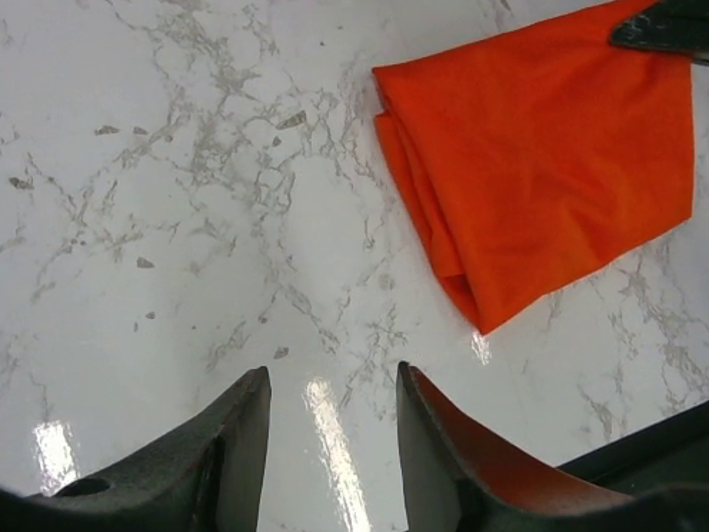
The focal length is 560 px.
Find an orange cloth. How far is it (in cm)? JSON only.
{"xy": [536, 143], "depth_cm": 42.1}
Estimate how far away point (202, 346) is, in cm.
35.7
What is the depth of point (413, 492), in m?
0.12
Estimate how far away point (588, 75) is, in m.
0.43
